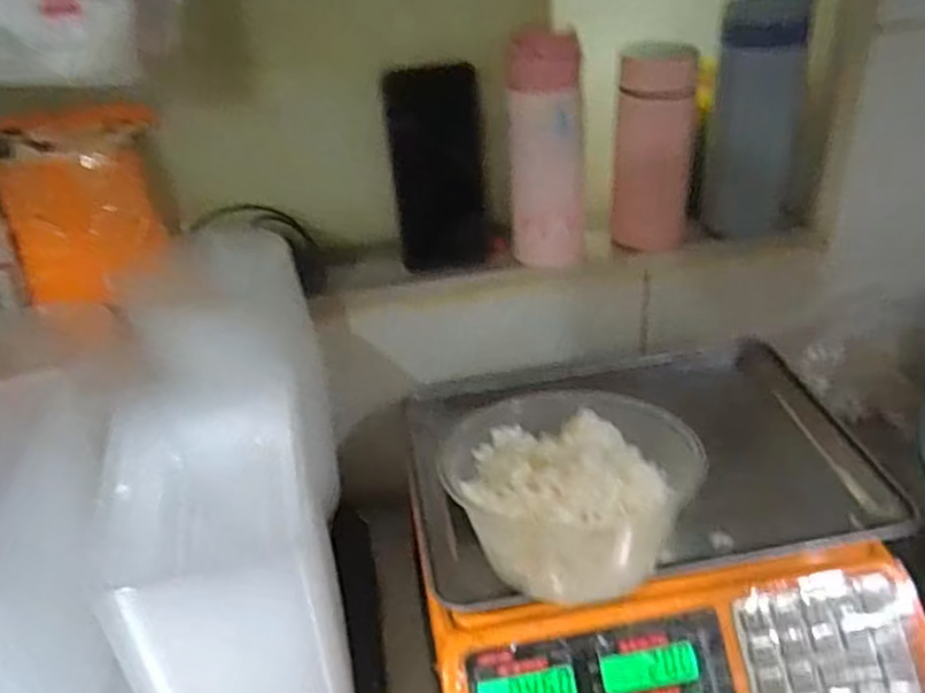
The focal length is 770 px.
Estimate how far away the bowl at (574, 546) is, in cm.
50.6
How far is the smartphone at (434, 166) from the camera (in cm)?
65.0
